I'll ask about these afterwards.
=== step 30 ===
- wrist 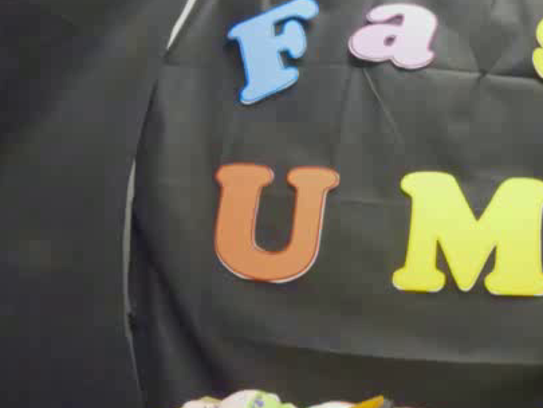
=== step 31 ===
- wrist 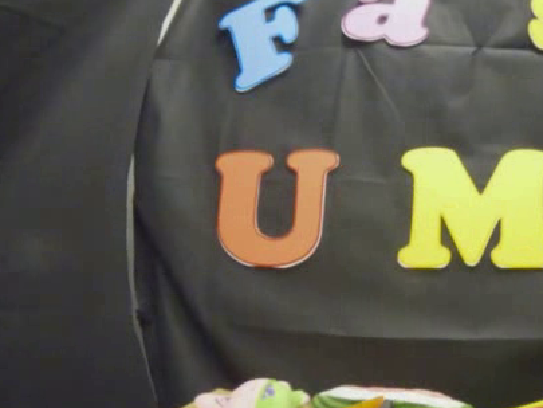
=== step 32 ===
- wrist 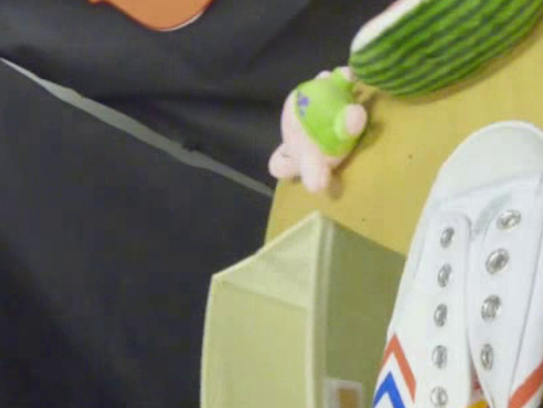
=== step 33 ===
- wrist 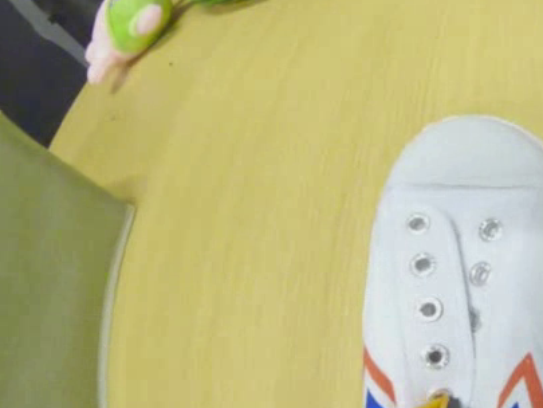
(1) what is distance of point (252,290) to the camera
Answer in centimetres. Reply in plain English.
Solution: Close to 24.5 centimetres.
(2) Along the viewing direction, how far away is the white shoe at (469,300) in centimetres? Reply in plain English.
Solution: Close to 13.1 centimetres.
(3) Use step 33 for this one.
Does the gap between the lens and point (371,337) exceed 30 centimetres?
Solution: no
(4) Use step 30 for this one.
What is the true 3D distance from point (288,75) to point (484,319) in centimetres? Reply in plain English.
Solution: Just about 83.4 centimetres.
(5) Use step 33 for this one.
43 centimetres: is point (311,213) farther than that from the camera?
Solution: no
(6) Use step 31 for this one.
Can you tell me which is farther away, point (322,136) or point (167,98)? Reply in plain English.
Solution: The farther one is point (167,98).
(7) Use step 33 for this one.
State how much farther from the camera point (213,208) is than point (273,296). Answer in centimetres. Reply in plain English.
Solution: By about 7.2 centimetres.
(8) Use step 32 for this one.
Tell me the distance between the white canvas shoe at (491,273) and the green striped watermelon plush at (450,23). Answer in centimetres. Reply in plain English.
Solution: It's about 40.7 centimetres.
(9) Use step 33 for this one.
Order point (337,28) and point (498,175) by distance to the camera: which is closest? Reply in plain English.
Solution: Point (498,175).
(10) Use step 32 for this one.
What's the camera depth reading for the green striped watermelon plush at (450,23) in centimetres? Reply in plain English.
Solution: Roughly 41.9 centimetres from the viewpoint.
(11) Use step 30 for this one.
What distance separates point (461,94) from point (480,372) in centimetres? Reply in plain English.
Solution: Approximately 72.6 centimetres.
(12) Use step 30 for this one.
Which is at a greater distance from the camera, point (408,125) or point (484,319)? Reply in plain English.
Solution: That's point (408,125).
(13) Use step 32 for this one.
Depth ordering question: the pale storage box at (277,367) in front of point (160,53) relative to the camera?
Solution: yes
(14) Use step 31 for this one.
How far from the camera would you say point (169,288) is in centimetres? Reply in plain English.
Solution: 113.8 centimetres.
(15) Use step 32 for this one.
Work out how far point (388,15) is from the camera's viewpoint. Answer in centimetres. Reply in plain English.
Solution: I'd estimate 46.4 centimetres.
